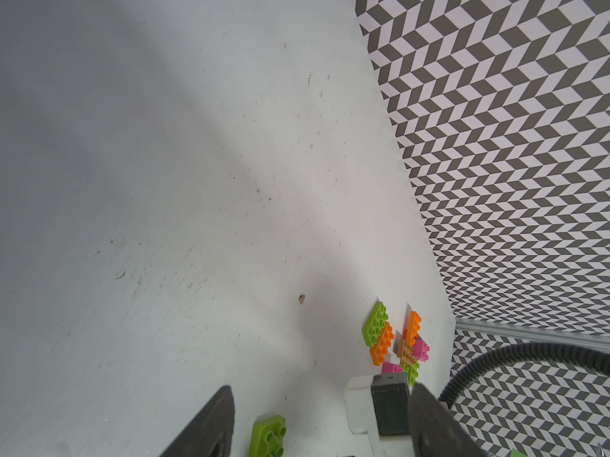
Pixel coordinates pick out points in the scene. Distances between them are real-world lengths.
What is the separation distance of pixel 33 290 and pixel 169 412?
0.108 m

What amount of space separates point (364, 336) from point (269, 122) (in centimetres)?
30.7

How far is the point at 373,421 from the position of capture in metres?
0.176

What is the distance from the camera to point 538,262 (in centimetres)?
61.4

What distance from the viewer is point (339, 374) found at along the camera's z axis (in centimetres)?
32.7

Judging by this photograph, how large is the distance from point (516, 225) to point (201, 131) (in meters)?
0.662

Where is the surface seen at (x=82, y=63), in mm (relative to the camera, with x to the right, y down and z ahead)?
(-123, -85, 152)

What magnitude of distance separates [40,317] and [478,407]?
1.083 meters

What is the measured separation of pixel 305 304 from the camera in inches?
11.21

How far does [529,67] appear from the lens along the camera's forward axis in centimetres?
37.5

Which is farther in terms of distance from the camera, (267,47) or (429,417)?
(267,47)

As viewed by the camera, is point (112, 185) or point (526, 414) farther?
point (526, 414)

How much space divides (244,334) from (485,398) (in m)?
0.962

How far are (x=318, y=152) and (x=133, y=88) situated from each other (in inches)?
7.66

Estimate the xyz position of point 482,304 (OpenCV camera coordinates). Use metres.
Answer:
(0.579, 0.232, 0.816)

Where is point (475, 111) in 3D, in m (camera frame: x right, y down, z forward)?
(0.289, -0.184, 0.441)

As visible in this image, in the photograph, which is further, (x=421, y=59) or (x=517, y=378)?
(x=517, y=378)

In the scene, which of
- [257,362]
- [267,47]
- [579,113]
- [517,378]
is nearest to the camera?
[257,362]

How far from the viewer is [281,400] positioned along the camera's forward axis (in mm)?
248

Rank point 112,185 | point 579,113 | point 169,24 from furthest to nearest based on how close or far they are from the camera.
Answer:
1. point 579,113
2. point 169,24
3. point 112,185

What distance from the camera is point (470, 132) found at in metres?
0.467

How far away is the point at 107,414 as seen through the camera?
5.76 inches

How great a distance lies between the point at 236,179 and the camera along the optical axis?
225 mm
